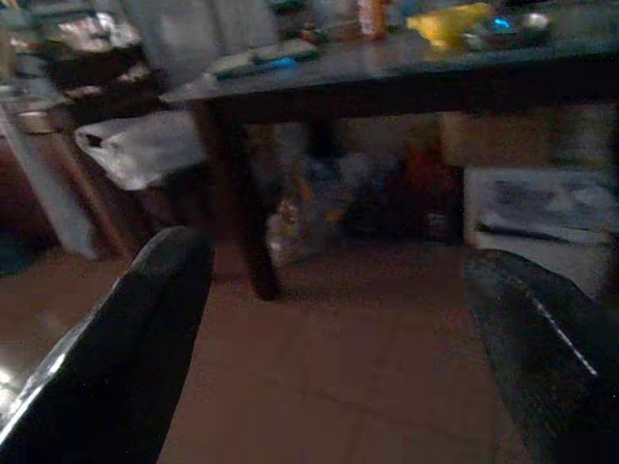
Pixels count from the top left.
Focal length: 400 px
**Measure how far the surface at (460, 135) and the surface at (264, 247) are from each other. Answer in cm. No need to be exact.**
66 cm

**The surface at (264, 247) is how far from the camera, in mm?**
1184 mm

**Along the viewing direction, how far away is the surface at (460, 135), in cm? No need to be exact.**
115 cm

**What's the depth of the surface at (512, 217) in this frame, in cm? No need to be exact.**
100 cm

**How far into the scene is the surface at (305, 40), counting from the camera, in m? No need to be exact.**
1.18 m

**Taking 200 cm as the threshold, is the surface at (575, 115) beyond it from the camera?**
no

